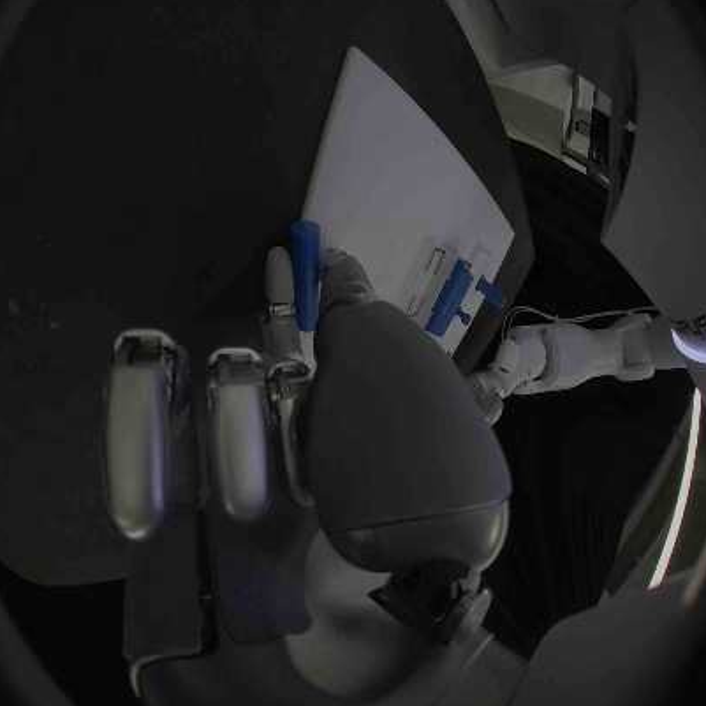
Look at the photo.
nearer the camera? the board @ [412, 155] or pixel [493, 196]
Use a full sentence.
Of the two, the board @ [412, 155] and pixel [493, 196], the one nearest the camera is the board @ [412, 155].
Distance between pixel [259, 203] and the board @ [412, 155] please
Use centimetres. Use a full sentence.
The distance from pixel [259, 203] to the board @ [412, 155] is 10.2 centimetres.
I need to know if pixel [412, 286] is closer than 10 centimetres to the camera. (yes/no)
no
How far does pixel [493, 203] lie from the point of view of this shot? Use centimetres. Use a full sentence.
Relative to the camera, pixel [493, 203] sits at a depth of 23.9 centimetres.
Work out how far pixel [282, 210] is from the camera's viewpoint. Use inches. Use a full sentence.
Looking through the camera, pixel [282, 210] is about 4.1 inches away.
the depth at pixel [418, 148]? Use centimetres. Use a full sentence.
The distance from the camera to pixel [418, 148] is 13.1 centimetres.
